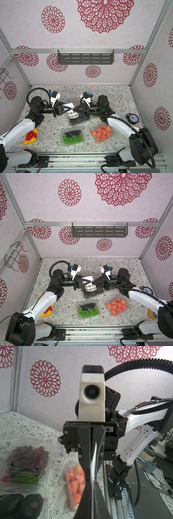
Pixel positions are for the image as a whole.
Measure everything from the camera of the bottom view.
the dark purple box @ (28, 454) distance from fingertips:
36.3cm
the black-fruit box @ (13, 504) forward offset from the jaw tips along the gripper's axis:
7.7cm
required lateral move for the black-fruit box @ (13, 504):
Left
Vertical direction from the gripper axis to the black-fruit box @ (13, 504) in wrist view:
Down
